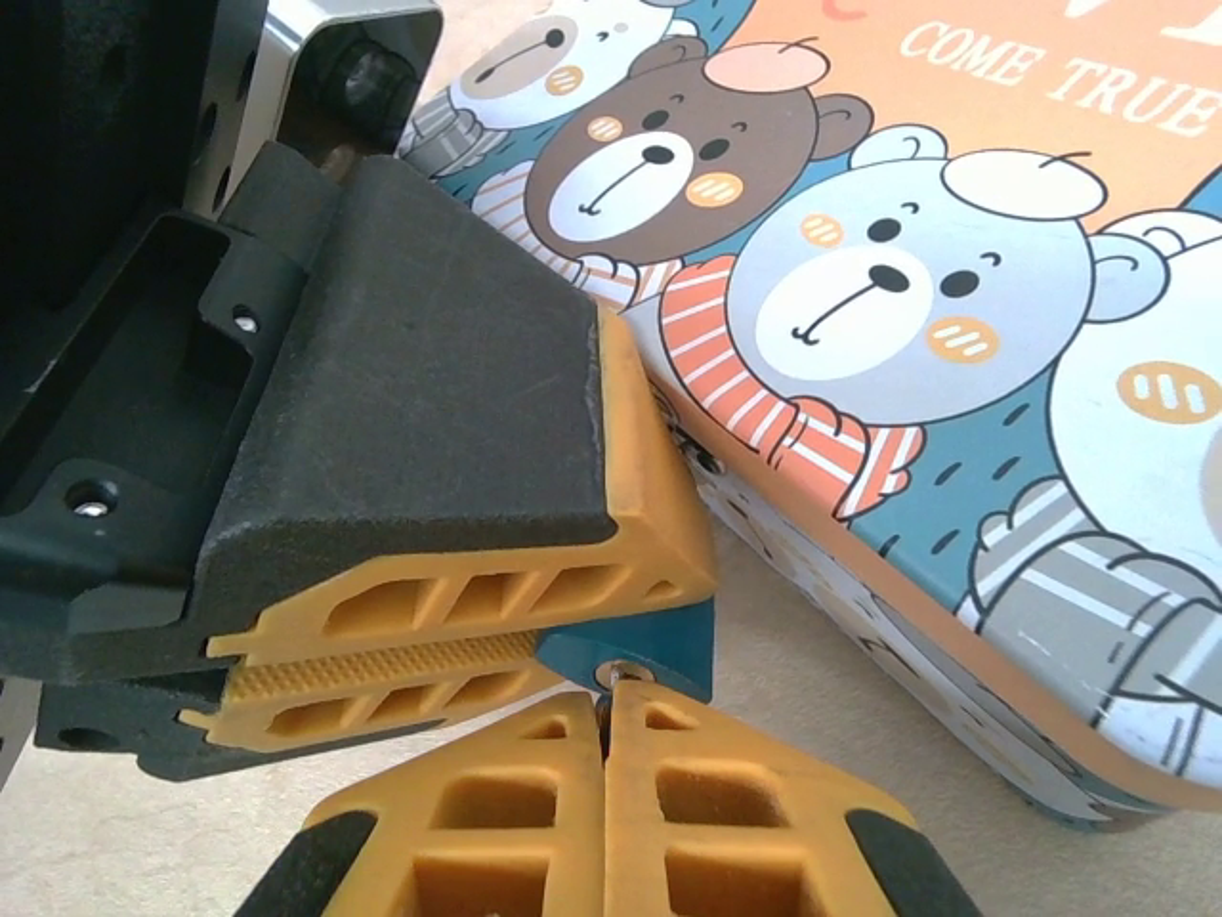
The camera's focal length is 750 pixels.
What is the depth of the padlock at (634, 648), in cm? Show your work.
True size ≈ 2.4 cm
Opposite edges: (539, 645), (711, 651)
Apparent size = √((711 - 539)² + (651 - 645)²) = 172 px
Depth = focal length · true size / apparent size = 750 · 2.4 / 172 = 10.5 cm
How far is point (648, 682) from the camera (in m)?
0.093
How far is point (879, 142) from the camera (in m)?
0.107
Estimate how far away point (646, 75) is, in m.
0.135
